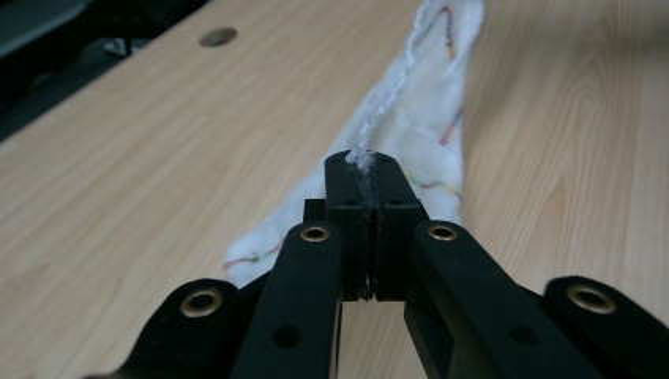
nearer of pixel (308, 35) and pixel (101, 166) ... pixel (101, 166)
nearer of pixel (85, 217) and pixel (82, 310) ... pixel (82, 310)
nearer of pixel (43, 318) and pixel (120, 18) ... pixel (43, 318)
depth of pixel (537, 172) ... 24 centimetres
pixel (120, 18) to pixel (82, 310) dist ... 118 centimetres
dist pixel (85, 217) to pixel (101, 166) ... 6 centimetres
